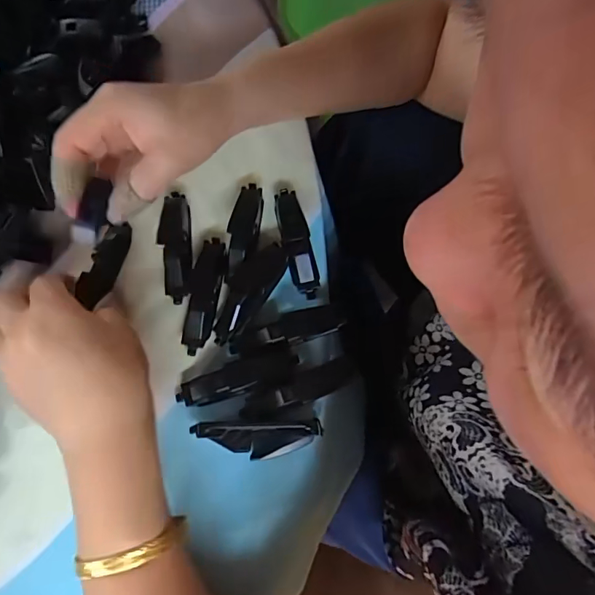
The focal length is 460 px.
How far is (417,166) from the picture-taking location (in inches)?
16.80

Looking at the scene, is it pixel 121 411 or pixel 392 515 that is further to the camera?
pixel 392 515

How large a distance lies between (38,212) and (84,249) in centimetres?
5.3

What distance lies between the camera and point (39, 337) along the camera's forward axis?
23.8cm

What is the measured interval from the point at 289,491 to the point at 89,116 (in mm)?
253

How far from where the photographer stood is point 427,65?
355 millimetres

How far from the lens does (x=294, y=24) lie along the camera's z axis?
1199 mm

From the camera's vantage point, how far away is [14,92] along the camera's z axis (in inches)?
13.05

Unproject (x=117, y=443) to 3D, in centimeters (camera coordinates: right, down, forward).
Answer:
(-8.8, 7.1, 22.4)

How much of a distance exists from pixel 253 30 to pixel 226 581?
0.41 metres

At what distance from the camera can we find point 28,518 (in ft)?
0.95

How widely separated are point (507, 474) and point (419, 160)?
0.953ft

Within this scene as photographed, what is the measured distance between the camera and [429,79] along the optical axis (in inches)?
14.28

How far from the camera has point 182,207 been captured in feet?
1.09

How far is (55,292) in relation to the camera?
261 mm

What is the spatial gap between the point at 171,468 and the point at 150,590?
0.07 meters

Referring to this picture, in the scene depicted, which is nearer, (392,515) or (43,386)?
(43,386)

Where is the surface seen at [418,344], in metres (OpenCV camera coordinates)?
(0.095, 0.037, 0.367)

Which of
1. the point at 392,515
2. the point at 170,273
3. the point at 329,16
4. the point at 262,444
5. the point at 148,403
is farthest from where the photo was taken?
the point at 329,16

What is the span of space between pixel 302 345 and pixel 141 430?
0.12m

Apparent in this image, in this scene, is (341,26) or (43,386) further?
(341,26)

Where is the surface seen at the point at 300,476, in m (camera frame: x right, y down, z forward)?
(0.002, 0.112, 0.291)

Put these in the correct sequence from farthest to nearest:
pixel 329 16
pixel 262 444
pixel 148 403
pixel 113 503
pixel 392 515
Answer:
pixel 329 16, pixel 392 515, pixel 262 444, pixel 148 403, pixel 113 503
